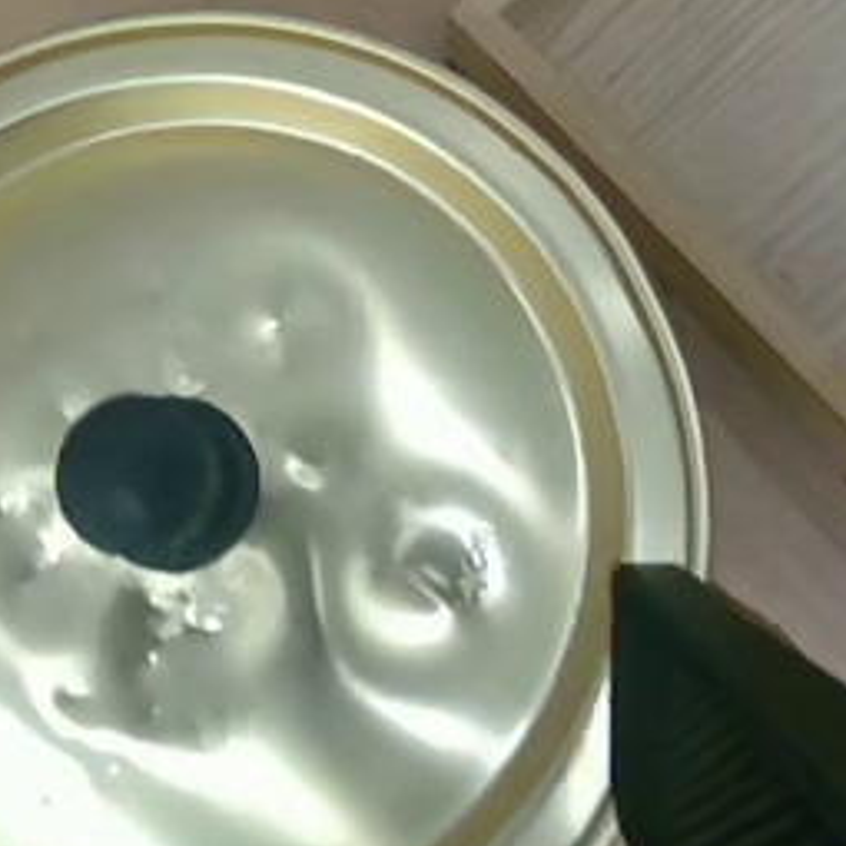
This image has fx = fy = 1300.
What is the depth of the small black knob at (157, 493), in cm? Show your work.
Actual size ≈ 2.5 cm
Edges: (157, 396), (157, 568)
Size in pixels = 568 - 396 = 172 px
Distance from the camera = focal length × actual size / size in pixels = 1300 × 2.5 / 172 = 18.9 cm
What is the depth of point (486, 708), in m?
0.202
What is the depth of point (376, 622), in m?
0.203
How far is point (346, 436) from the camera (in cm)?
20.9
